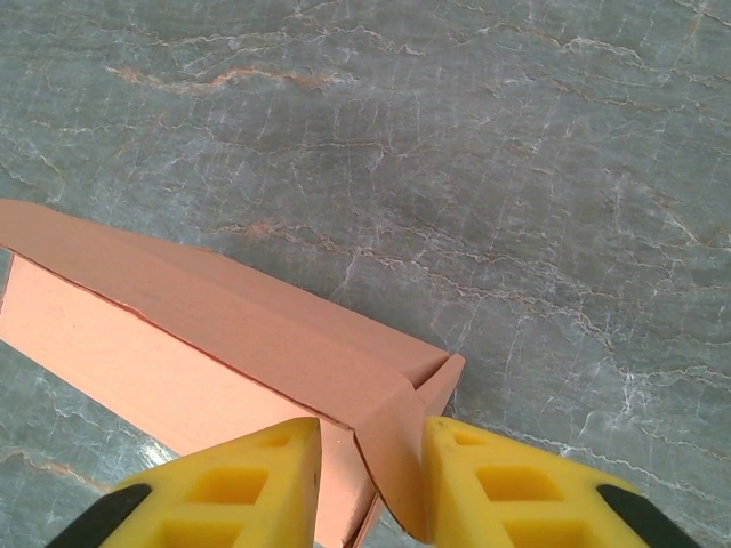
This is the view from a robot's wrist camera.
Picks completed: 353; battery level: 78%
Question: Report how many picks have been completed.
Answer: 353 picks have been completed.

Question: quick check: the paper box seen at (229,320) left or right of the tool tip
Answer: left

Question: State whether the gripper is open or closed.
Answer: Partly open

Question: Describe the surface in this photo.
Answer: Grey-green stone with pale, rusty veins

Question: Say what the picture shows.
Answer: A long brown cardboard box with a partly open end lies on a veined grey-green stone surface, with two yellow gripper fingers at the bottom of the view.

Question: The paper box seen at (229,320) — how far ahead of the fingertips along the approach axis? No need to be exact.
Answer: 3cm

